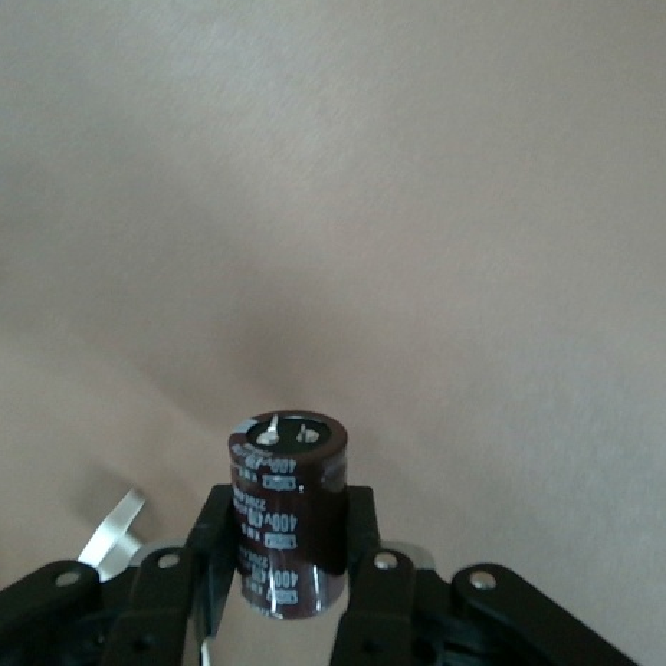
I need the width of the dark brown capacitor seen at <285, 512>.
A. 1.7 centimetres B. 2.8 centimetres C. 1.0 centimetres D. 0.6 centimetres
B.
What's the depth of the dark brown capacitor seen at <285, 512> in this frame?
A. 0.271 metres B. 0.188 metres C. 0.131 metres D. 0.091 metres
C.
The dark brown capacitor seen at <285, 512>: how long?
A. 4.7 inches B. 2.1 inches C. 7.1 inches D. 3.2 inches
B.
